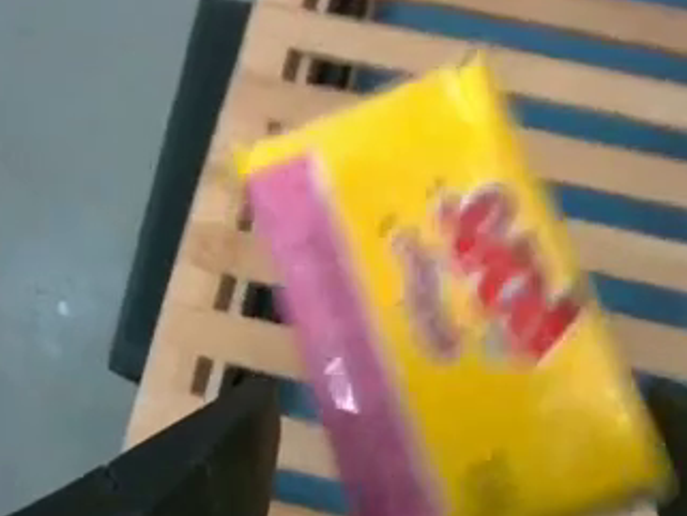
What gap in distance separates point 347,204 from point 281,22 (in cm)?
16.2

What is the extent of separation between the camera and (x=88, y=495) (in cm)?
6.9

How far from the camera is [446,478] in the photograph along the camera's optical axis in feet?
0.28

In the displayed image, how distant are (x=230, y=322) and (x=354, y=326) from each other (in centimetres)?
13.3

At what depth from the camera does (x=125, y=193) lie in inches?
50.98

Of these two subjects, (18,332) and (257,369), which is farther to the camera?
(18,332)

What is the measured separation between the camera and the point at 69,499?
68 mm

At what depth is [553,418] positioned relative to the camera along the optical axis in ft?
0.28

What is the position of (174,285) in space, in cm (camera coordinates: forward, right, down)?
(22.5, -5.3, 0.9)

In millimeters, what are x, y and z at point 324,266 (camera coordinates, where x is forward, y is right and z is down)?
(96, -2, 1)

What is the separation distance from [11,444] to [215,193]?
3.849ft

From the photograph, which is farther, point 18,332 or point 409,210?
point 18,332

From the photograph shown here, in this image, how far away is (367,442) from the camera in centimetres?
9.0

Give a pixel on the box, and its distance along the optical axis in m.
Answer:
[446,324], 0.090 m

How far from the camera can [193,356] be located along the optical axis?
0.717ft

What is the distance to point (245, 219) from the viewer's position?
0.756ft

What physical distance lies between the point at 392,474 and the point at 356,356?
0.02 metres

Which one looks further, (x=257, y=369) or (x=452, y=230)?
(x=257, y=369)
